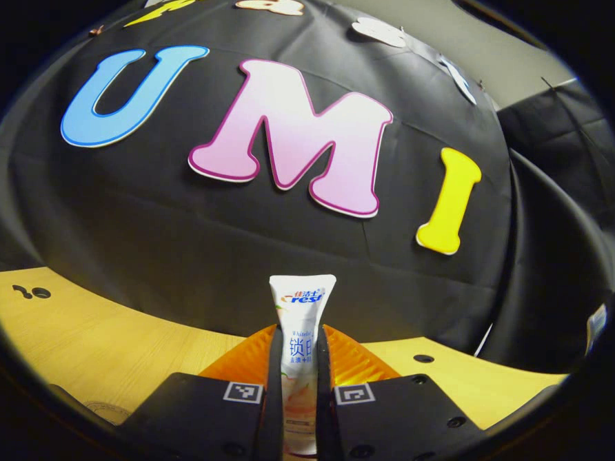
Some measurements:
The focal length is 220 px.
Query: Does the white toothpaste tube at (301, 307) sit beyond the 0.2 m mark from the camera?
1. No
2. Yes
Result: 1. No
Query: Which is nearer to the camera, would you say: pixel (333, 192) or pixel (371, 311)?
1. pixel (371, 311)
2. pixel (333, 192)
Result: 2. pixel (333, 192)
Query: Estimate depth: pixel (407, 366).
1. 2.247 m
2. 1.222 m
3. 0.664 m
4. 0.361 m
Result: 4. 0.361 m
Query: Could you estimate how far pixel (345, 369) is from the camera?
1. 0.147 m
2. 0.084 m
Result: 2. 0.084 m
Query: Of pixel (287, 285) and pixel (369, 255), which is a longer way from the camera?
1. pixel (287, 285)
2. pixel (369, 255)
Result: 2. pixel (369, 255)
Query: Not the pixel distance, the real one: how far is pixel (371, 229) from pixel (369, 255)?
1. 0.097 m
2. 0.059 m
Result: 2. 0.059 m
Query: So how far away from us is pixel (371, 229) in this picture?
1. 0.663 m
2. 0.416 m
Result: 2. 0.416 m
